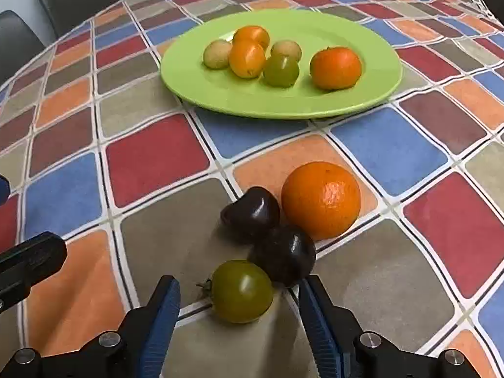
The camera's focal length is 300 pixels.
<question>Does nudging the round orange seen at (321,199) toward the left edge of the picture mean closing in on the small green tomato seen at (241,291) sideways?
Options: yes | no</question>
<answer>yes</answer>
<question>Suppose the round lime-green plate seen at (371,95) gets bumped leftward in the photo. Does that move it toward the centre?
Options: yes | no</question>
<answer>yes</answer>
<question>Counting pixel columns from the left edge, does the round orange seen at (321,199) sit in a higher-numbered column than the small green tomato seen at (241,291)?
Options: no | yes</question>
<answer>yes</answer>
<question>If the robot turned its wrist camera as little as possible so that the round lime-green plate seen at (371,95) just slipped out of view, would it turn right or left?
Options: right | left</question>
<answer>left</answer>
